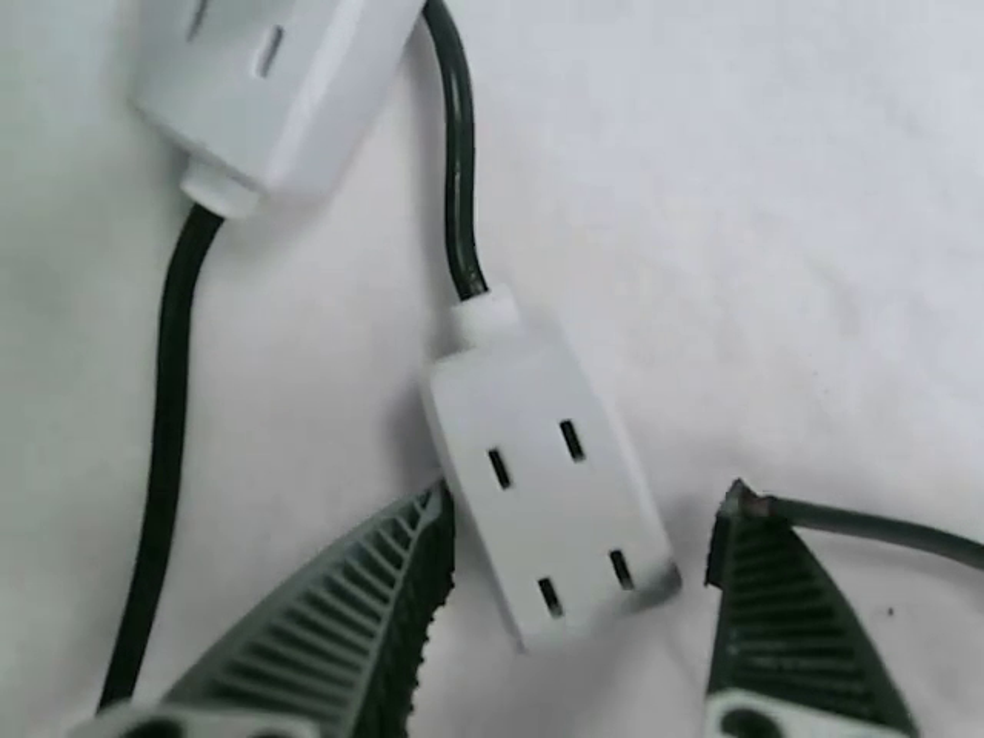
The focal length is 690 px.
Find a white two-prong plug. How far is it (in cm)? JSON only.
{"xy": [541, 468], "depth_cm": 11.2}
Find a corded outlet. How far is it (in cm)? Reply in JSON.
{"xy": [268, 88], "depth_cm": 9.5}
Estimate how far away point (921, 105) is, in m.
0.12
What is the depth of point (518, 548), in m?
0.11
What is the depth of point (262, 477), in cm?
13.0
